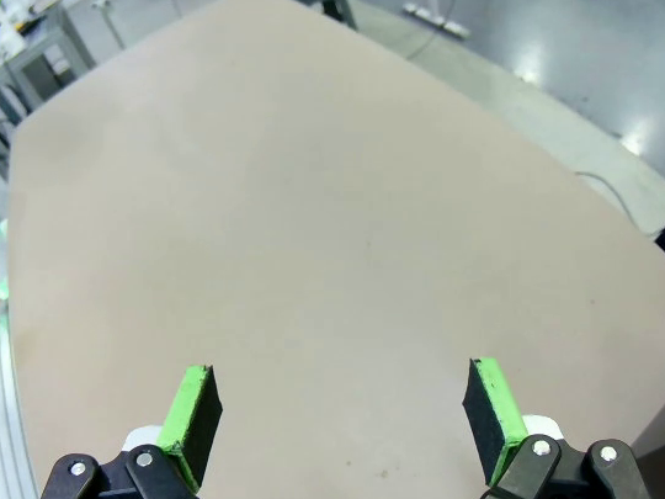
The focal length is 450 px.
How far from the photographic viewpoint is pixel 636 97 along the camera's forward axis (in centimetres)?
167.7

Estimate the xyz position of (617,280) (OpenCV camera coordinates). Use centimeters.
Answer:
(24.2, 2.5, 32.8)

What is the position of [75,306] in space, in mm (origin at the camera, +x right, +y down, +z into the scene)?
(-283, 61, 438)

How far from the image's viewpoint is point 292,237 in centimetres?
42.6

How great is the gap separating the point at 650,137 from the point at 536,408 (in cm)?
182.9

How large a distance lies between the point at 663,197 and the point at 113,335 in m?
1.736

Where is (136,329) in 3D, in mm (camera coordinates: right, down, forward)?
(-190, 77, 403)

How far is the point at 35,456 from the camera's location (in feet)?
1.123

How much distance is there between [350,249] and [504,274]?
137mm

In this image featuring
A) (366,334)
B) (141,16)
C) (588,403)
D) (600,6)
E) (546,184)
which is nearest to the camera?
(588,403)

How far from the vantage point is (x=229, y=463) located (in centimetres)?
31.3

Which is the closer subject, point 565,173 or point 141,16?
point 565,173

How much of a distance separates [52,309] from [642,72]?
99.53 inches

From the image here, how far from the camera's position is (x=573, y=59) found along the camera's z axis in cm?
190.5

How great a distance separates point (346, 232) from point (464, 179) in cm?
12.7

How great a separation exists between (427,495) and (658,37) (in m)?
2.904

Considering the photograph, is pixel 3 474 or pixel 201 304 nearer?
pixel 201 304

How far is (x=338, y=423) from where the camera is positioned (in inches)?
12.44

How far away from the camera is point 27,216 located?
1.838 feet

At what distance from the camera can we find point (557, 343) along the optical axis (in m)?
0.313

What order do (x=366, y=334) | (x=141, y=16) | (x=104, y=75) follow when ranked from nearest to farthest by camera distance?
(x=366, y=334), (x=104, y=75), (x=141, y=16)

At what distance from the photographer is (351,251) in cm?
40.2

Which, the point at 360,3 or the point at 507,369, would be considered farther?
the point at 360,3
